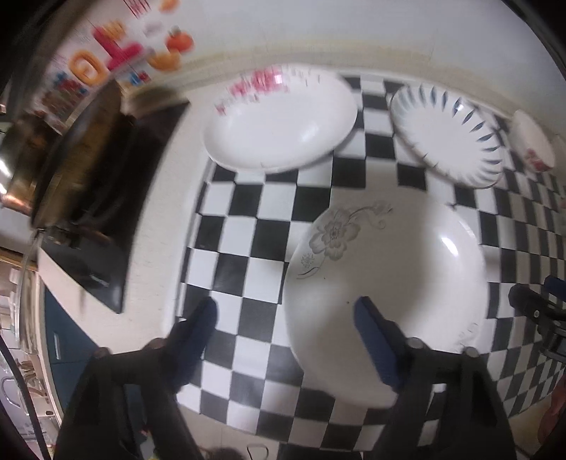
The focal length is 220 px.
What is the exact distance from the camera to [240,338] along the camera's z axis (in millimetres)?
218

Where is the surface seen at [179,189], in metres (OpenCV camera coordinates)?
(-0.151, -0.073, 0.287)

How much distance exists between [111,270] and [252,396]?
11.80 inches

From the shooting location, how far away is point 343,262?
0.211m

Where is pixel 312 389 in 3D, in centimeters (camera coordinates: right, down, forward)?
(3.1, 15.8, 19.0)

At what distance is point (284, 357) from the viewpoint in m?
0.204

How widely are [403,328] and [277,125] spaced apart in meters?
0.299

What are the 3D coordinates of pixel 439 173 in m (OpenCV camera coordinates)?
(0.200, -0.084, 0.213)

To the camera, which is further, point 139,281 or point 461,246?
point 139,281

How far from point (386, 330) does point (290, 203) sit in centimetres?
18.7

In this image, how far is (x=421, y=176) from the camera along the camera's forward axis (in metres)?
0.219

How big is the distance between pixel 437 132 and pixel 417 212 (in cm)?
15.2

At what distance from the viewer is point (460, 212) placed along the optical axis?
19.8cm

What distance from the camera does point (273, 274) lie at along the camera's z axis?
0.228 m

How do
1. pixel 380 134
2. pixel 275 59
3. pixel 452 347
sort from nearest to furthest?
pixel 452 347 → pixel 380 134 → pixel 275 59

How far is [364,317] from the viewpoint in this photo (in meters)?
0.094

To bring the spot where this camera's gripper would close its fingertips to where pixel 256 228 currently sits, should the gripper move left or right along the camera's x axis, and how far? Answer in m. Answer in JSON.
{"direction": "left", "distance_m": 0.029}

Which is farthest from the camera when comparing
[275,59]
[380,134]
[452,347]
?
[275,59]

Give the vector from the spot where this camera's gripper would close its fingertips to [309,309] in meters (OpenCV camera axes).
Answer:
(0.026, 0.032, 0.072)

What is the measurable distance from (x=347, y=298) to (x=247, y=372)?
136mm

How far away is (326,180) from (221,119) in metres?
0.198

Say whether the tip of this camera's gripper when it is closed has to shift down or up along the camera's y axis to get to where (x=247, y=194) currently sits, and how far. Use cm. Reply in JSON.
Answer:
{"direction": "up", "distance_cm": 9.0}

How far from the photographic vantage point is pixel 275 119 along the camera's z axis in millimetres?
281

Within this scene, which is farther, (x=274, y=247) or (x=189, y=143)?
(x=189, y=143)

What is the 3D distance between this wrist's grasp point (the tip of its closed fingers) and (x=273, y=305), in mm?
96

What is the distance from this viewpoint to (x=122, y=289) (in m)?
0.270

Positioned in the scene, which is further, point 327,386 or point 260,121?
point 260,121
